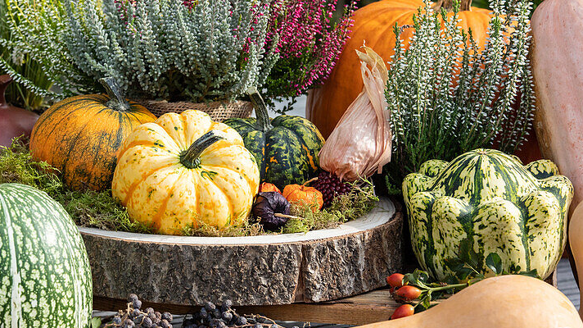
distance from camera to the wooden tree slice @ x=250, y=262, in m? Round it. 0.97 meters
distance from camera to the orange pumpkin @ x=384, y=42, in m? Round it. 1.22 meters
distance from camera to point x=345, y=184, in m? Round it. 1.07 meters
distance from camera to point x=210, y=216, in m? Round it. 0.99 meters
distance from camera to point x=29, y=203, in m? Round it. 0.93 meters
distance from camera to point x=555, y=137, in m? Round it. 1.08 meters
